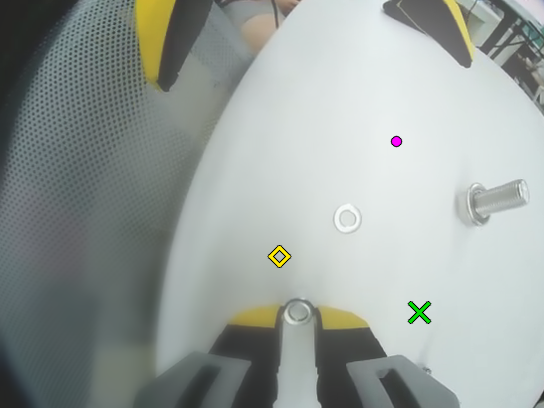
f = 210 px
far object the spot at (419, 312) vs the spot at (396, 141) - the spot at (396, 141)
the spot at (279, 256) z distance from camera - 13.4 centimeters
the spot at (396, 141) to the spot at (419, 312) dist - 13.6 centimeters
